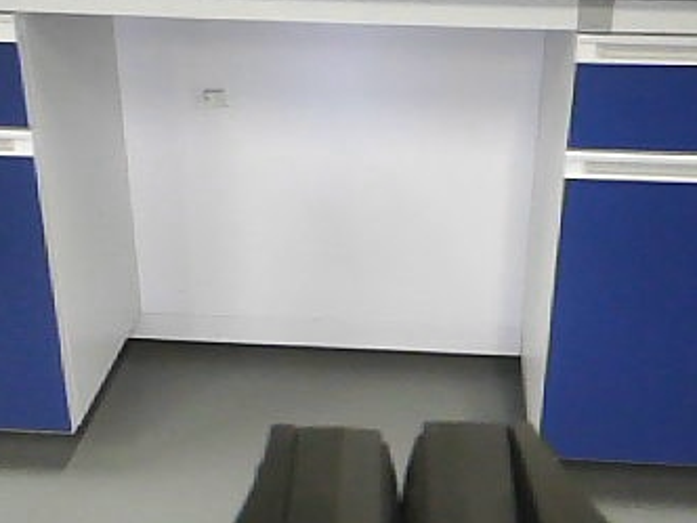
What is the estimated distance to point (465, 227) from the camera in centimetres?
168.6

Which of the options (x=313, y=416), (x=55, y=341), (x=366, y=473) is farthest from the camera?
(x=313, y=416)

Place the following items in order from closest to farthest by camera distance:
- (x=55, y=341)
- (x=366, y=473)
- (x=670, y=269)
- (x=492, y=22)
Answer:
(x=366, y=473), (x=492, y=22), (x=670, y=269), (x=55, y=341)

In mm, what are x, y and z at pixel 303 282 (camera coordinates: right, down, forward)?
(-76, 35, 1763)

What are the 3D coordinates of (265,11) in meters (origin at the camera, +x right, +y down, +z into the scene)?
(-0.095, -0.288, 1.186)

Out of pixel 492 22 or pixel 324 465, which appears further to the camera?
pixel 492 22

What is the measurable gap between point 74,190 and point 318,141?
0.39m

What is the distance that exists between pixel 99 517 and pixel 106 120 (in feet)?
1.88

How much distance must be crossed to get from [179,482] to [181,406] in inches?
7.42

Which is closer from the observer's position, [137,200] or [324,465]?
[324,465]

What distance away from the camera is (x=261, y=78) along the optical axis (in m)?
1.61

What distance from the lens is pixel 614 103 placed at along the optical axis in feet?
3.95

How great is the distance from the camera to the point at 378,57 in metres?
1.57

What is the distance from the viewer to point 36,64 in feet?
4.28

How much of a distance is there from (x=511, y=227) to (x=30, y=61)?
78.7 centimetres

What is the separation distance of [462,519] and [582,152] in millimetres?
1179

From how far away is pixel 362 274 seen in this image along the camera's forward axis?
1743 millimetres

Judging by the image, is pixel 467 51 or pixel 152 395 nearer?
pixel 467 51

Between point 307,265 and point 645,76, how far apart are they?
733mm

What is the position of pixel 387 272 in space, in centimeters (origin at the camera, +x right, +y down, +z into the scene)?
(6.6, 1.7, 173.6)

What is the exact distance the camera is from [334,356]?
72.29 inches

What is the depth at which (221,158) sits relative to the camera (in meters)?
1.67

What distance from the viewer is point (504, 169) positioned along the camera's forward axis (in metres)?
1.63
